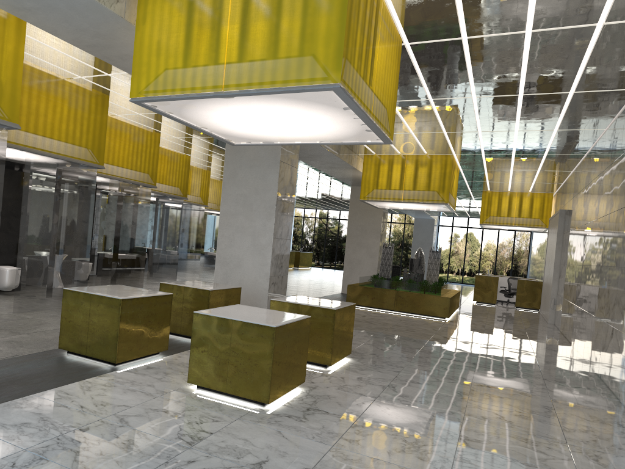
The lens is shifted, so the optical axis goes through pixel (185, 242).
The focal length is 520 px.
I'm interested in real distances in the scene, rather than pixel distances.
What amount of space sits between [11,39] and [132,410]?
6539 millimetres

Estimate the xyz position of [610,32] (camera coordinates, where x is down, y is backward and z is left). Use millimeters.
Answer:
(-3182, -7883, -6439)

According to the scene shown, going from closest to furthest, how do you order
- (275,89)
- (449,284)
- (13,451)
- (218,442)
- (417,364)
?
(13,451), (218,442), (275,89), (417,364), (449,284)

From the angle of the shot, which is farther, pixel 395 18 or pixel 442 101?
pixel 442 101

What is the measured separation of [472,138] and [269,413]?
12782mm

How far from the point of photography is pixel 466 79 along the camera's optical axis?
10.5 meters

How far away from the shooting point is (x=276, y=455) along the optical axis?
5588 millimetres

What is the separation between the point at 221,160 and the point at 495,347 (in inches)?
576

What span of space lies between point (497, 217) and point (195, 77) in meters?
25.6

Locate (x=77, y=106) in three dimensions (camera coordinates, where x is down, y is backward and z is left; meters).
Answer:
(-3.52, -13.51, 2.79)

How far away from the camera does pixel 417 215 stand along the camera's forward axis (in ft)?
136

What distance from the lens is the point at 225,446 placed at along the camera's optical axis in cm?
571

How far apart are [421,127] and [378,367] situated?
26.1 ft

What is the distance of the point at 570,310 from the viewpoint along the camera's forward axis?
16448 mm

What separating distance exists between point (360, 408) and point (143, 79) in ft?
18.5

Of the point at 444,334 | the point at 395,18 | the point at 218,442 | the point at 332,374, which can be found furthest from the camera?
the point at 444,334

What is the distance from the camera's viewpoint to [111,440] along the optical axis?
18.3ft

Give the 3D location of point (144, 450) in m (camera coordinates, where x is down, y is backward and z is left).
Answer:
(2.16, -5.41, 0.44)

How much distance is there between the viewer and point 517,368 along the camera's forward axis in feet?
37.2

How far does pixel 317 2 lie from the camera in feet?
20.3

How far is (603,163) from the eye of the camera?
13.2m

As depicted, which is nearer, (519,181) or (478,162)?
(478,162)
